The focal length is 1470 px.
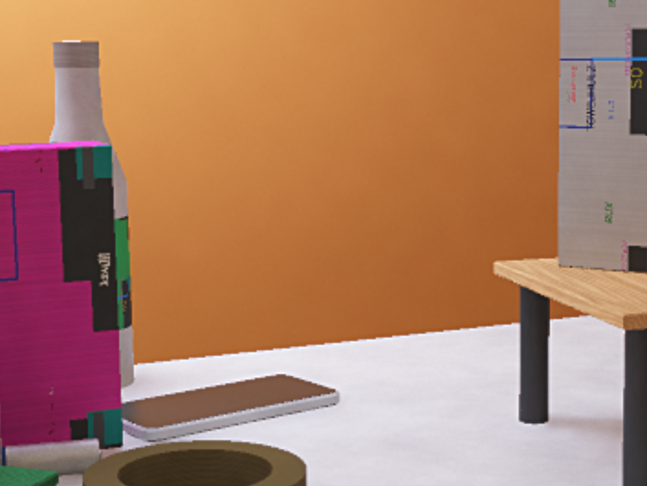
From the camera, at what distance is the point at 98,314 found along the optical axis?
837mm

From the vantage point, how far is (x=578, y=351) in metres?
1.083

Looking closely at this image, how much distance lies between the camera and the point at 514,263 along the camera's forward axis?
2.904 feet

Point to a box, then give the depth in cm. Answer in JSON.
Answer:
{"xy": [46, 283], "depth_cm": 82.3}

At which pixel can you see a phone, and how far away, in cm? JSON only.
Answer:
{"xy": [222, 406], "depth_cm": 90.9}

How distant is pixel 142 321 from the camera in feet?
4.644

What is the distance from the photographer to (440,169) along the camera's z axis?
1.523 metres
